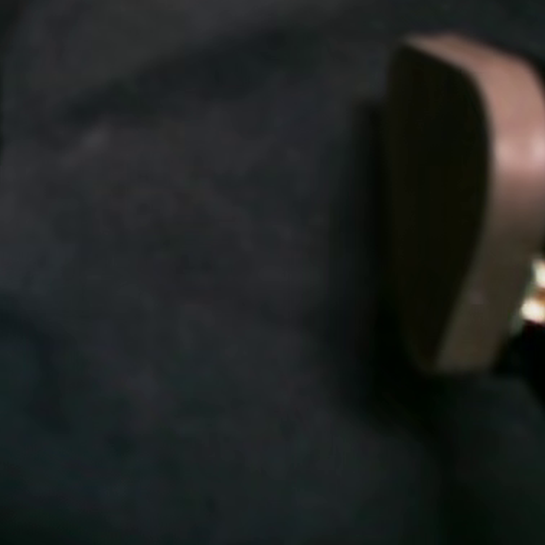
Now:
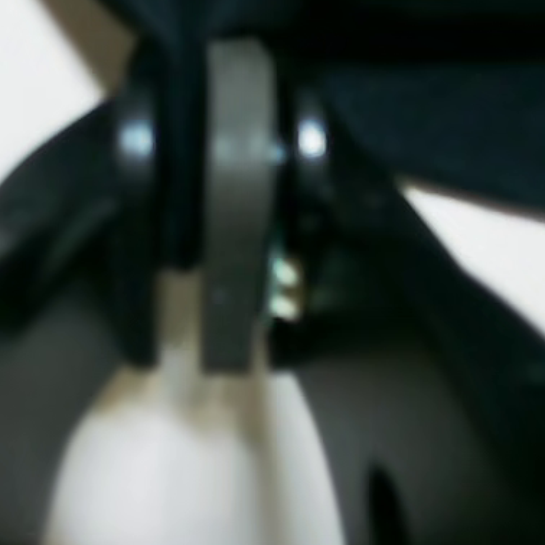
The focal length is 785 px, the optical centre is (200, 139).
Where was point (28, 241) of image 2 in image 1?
on the gripper
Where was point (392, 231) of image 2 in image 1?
on the gripper
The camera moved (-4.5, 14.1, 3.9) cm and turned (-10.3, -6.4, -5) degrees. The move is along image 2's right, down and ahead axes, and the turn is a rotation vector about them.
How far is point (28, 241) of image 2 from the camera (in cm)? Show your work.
In image 1: it moves with the camera, so can't triangulate
Depth ≈ 8.0 cm
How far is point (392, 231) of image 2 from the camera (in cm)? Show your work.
In image 1: it moves with the camera, so can't triangulate
Depth ≈ 8.3 cm
